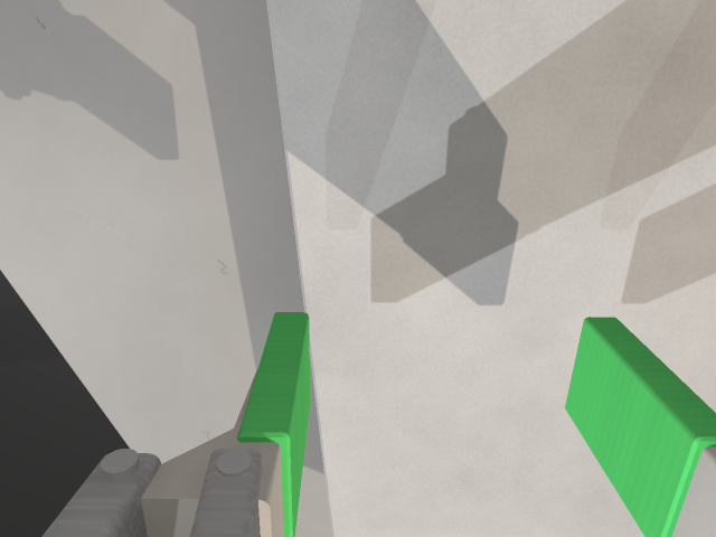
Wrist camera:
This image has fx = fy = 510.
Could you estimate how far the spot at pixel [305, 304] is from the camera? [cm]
It's about 14.4 centimeters away.
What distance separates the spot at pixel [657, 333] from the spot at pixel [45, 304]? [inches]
Roughly 9.0 inches in a straight line.
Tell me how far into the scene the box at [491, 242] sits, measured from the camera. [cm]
About 13.8 centimeters from the camera.
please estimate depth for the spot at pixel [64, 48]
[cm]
Looks like 17.3 centimeters.
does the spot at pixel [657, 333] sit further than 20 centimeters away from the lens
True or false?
false
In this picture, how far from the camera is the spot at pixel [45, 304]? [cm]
Estimated at 21.2 centimeters.
